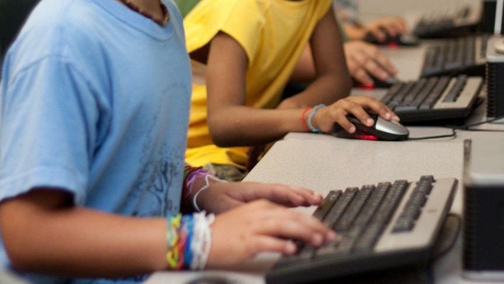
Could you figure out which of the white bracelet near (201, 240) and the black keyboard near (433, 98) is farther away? The black keyboard is farther.
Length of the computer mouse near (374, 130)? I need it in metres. My estimate is 0.11 m.
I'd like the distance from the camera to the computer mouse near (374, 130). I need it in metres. Depth: 1.56 m.
